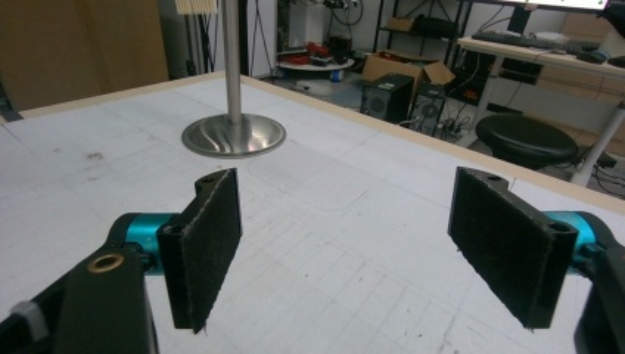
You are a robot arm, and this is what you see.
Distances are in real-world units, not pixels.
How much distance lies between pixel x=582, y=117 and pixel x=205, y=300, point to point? 2070 mm
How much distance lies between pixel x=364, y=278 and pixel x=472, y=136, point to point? 2009 mm
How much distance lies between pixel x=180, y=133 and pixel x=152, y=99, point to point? 160 mm
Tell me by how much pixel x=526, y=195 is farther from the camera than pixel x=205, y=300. 310 mm
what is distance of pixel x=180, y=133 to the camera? 464 mm
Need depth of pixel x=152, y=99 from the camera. 569 mm
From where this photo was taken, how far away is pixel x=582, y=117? 1586 mm
